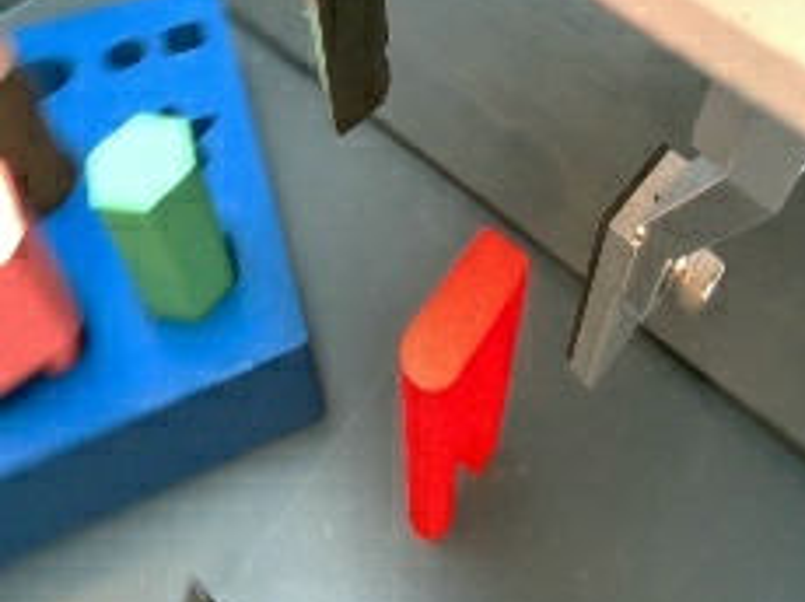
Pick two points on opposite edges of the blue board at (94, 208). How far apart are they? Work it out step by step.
True span: about 22.8 cm
Endpoints: (49, 25), (163, 483)
Apparent span = sqrt((163 - 49)^2 + (483 - 25)^2) = 472 px
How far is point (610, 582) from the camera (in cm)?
23.6
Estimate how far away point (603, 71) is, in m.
0.287
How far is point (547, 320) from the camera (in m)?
0.297
